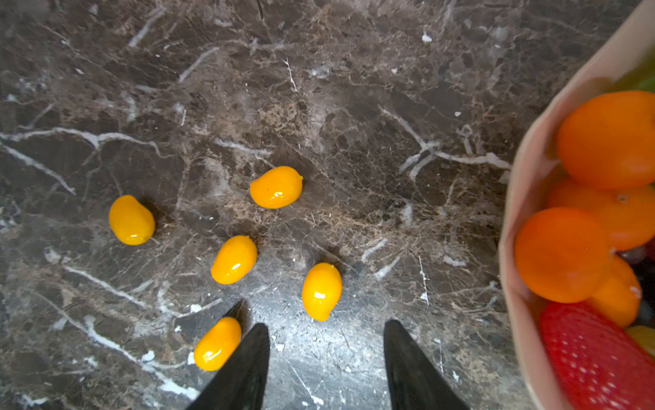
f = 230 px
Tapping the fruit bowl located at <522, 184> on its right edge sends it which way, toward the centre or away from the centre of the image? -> toward the centre
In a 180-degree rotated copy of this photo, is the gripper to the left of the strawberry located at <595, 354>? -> no
